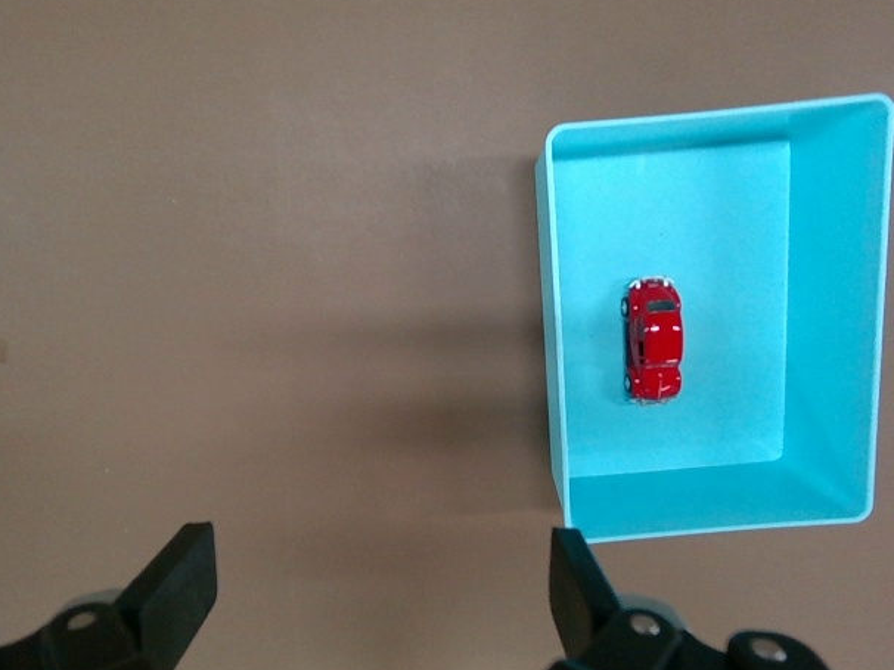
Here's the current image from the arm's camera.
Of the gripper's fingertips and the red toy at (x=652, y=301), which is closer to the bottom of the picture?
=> the gripper's fingertips
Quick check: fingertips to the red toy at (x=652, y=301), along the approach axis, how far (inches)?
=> 12.9 in
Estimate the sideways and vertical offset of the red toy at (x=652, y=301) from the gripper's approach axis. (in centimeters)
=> right 20.7 cm, up 5.0 cm
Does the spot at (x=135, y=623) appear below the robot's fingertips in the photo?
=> yes
